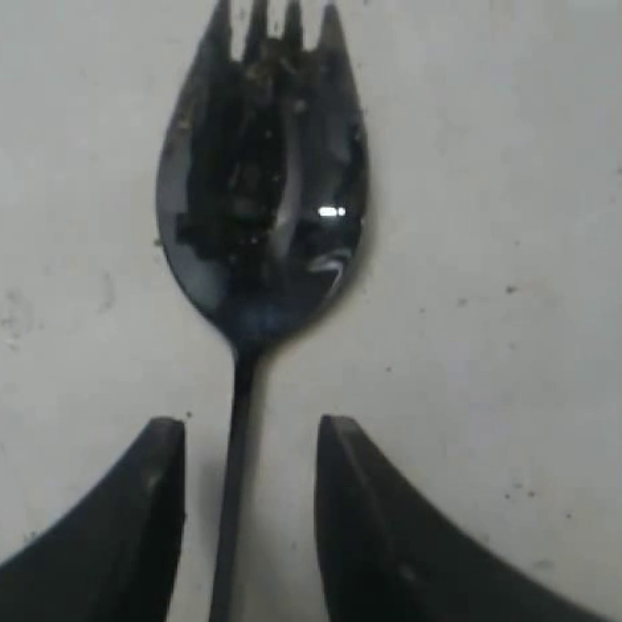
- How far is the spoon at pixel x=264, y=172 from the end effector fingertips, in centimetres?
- 5.3 cm
